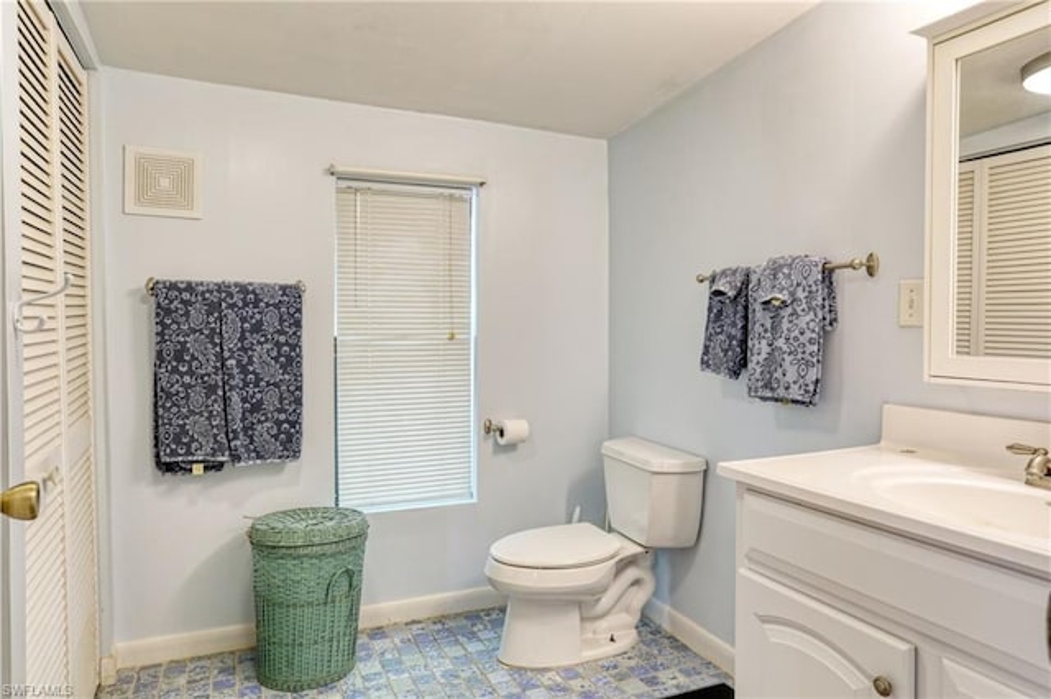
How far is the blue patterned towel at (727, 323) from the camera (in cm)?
212.3
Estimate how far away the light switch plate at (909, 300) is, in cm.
162.2
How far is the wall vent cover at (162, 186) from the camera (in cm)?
229.9
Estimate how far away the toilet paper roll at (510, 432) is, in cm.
277.7
